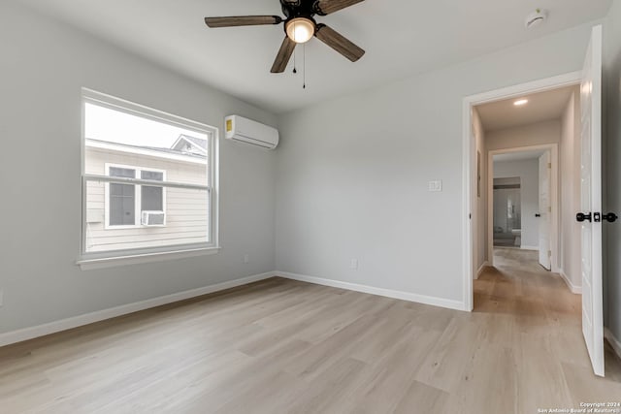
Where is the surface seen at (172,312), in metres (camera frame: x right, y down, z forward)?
(-1.41, 1.07, 2.83)

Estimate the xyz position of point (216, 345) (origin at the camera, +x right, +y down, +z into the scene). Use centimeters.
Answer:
(-72, 106, 214)

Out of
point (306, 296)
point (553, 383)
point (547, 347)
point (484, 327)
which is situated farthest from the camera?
point (306, 296)

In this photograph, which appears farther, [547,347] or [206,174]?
[206,174]

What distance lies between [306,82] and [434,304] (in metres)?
2.98

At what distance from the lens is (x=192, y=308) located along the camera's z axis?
2957mm

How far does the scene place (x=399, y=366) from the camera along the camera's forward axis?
184cm

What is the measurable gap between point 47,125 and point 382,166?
10.9ft

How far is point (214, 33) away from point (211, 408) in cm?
280

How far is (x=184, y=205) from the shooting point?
3434 millimetres

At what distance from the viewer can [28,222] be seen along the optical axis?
2221 millimetres

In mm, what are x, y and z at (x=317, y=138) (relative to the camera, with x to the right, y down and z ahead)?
(107, -1014, 4105)

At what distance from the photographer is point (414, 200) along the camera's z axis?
3.22 m

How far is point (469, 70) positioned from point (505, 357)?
8.77 feet

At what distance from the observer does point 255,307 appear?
2994 mm

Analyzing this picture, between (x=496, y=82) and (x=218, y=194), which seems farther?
(x=218, y=194)

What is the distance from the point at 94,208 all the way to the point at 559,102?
19.3 ft

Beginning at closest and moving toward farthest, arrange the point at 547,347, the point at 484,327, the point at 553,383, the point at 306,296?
the point at 553,383
the point at 547,347
the point at 484,327
the point at 306,296

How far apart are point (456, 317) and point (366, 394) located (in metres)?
1.57

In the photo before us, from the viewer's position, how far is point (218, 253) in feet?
12.1

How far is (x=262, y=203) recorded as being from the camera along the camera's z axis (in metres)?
4.35

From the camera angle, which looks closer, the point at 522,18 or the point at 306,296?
the point at 522,18

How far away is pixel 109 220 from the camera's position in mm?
2729
